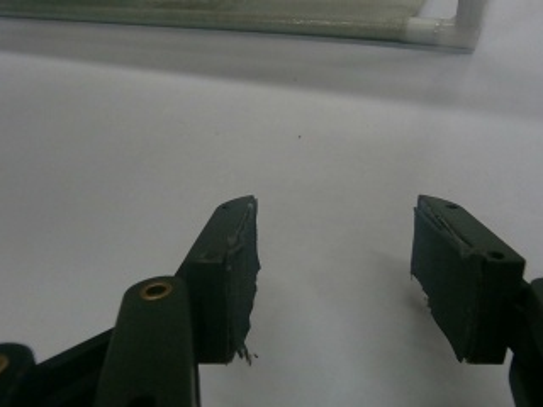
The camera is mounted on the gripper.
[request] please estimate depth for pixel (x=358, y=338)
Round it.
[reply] approximately 11 cm
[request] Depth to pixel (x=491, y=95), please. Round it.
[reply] approximately 15 cm
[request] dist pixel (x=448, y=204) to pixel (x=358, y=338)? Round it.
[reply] approximately 5 cm
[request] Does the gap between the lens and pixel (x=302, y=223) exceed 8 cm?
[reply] yep
